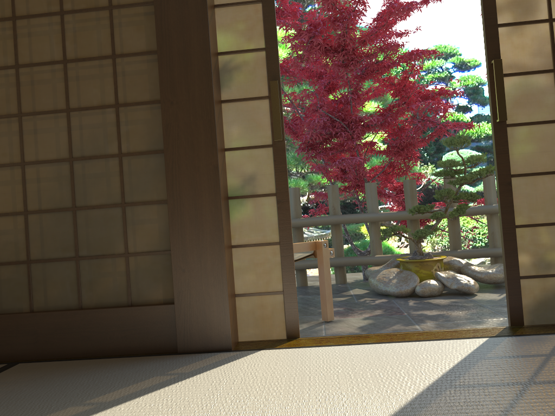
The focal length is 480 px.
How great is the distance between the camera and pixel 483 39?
27.2 ft

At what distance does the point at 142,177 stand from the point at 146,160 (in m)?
0.09

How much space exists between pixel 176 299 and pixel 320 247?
3.97 feet

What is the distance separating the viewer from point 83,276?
7.89 ft

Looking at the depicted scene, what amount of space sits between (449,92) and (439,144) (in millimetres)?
2748

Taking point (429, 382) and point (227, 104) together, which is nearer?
point (429, 382)

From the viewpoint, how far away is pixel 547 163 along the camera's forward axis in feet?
7.73

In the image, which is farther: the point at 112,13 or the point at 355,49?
the point at 355,49

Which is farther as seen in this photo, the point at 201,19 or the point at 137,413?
the point at 201,19

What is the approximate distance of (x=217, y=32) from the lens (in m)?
2.49

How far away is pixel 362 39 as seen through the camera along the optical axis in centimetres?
483

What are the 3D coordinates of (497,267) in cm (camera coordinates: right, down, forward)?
(186, 50, 405)

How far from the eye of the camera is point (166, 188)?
229 centimetres

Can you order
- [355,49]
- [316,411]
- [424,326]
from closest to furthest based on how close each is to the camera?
[316,411] < [424,326] < [355,49]

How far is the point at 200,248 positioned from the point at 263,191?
443 mm

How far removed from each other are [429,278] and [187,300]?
2571mm

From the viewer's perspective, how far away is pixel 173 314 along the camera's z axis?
232 cm

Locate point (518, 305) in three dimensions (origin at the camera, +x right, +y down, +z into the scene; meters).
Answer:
(1.17, 0.48, 2.34)

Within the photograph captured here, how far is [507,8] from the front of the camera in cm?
238

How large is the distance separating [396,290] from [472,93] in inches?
225

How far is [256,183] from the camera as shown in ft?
8.08

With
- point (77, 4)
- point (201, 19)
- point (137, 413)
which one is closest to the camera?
point (137, 413)

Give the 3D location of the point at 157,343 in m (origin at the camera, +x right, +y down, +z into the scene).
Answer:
(-0.58, 0.66, 2.32)
